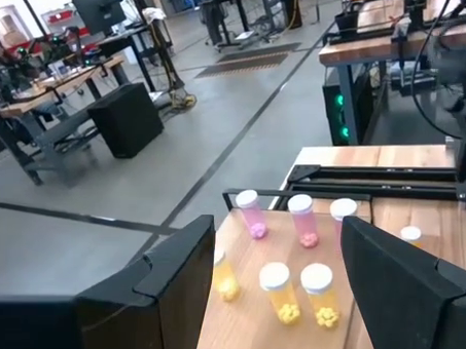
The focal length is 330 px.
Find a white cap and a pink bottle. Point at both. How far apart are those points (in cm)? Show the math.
White cap: at (317, 273), depth ≈ 27.7 cm
Pink bottle: at (246, 197), depth ≈ 39.8 cm
Offset across the image ≈ 8.3 cm
Depth offset = 39.8 − 27.7 = 12.1 cm
Total distance = √(offset across the image² + depth offset²) = √(8.3² + 12.1²) = 14.7 cm
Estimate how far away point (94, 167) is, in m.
3.204
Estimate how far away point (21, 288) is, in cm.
202.1
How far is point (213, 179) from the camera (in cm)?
244.2
